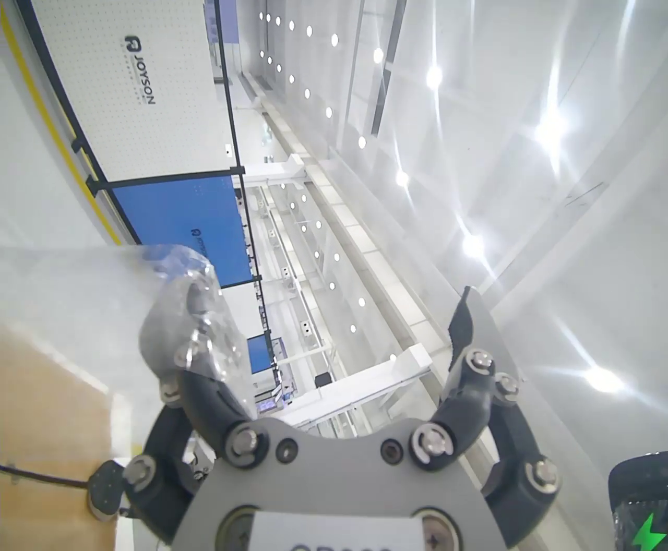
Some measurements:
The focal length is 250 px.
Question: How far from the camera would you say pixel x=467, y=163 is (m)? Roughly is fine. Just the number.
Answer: 5.0

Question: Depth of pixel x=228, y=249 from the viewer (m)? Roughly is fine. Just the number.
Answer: 2.8

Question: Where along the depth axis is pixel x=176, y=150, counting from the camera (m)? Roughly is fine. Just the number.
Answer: 1.9

